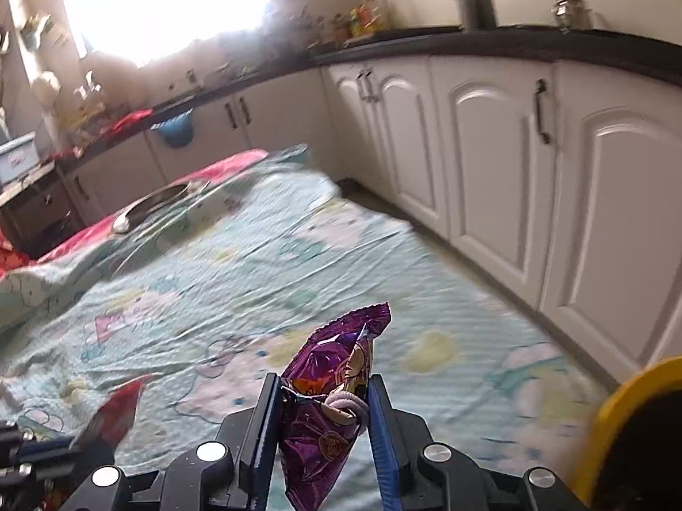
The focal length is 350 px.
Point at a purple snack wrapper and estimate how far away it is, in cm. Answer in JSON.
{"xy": [318, 435], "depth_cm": 10.1}
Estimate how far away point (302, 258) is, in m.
0.32
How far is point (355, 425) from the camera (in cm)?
10.2
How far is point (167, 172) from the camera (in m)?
1.38
